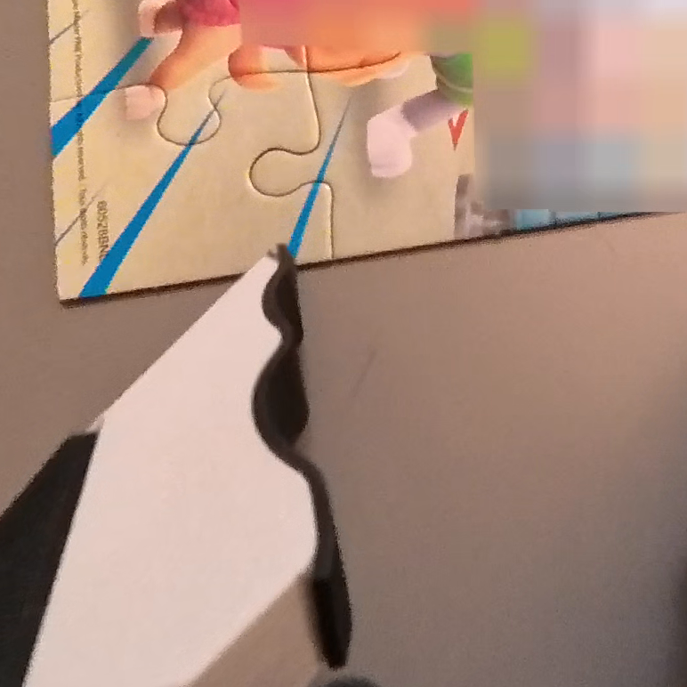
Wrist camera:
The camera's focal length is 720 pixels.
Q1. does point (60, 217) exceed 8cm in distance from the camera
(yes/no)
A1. Yes.

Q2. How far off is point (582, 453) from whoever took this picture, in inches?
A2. 5.5in.

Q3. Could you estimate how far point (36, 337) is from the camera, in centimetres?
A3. 17.6cm.

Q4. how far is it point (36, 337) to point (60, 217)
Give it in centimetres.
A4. 2.7cm.

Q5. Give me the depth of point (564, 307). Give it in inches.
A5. 5.7in.

